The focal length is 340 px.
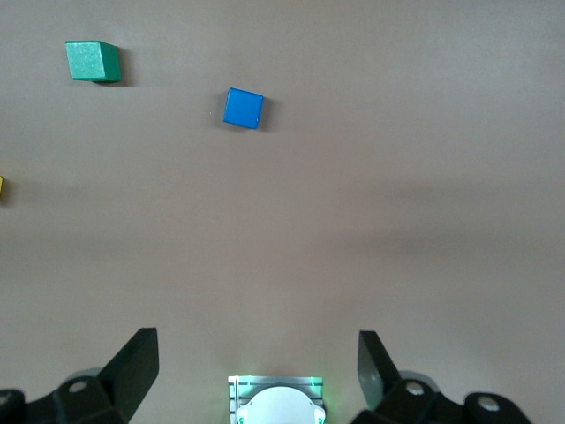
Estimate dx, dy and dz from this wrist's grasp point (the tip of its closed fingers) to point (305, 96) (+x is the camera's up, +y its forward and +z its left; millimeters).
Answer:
(242, 370, -44)

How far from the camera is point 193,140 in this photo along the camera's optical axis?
552 mm

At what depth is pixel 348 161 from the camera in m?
0.564

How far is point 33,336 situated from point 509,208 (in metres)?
0.919

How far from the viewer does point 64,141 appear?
55.1 cm

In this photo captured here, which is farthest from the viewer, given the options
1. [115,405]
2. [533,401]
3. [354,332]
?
[533,401]

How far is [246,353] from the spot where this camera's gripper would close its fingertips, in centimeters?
56.1

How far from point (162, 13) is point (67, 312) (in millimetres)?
557

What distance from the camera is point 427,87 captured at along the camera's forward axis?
0.529 metres

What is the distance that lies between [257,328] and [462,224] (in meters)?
0.421

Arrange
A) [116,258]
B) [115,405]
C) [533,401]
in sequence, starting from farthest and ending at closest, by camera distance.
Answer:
[533,401] > [116,258] > [115,405]

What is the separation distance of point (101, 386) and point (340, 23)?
537 mm

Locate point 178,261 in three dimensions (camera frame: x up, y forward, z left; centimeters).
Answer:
(-8.8, 61.5, 19.1)

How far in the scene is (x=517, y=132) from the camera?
550mm

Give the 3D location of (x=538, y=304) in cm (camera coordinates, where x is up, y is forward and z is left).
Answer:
(-17.4, 64.6, -48.4)

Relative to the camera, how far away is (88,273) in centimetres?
62.1

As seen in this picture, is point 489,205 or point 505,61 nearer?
point 505,61

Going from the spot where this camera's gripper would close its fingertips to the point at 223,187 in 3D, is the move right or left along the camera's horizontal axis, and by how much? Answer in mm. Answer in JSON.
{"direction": "left", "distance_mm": 92}

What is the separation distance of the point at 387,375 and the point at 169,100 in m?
0.526

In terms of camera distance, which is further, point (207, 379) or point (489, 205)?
point (207, 379)

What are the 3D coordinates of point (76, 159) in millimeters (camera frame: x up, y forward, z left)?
(89, 559, 344)

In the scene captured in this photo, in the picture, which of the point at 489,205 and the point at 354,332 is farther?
the point at 354,332

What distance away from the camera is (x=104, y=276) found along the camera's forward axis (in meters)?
0.623

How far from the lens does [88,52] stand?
1.522 feet

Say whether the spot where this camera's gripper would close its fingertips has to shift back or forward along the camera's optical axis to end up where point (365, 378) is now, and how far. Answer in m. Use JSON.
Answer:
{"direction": "back", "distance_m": 0.029}

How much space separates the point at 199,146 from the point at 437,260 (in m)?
0.463

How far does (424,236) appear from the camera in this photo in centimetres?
60.4
